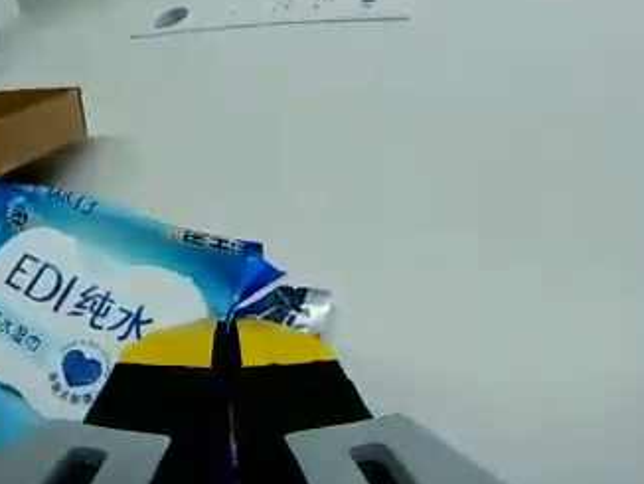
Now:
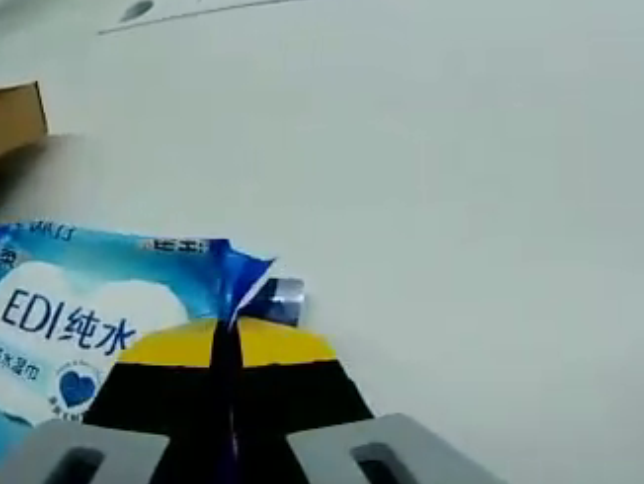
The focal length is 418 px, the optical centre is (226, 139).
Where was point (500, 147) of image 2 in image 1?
[507, 180]
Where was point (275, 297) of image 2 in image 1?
[304, 305]
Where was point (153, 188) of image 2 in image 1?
[190, 196]
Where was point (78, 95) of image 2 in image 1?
[113, 98]
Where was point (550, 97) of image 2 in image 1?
[555, 137]
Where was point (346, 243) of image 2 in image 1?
[366, 258]
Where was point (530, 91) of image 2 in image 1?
[538, 130]
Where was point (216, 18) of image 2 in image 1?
[250, 33]
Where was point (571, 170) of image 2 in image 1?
[568, 206]
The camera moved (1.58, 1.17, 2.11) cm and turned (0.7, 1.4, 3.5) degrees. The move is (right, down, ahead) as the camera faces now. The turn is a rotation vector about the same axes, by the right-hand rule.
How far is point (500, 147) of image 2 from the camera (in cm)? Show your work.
Same point in image 1: (507, 180)
Lens distortion: too large to triangulate
Estimated depth: about 17.2 cm
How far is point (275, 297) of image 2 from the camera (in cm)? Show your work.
Same point in image 1: (304, 305)
Lens distortion: too large to triangulate
Estimated depth: about 15.7 cm
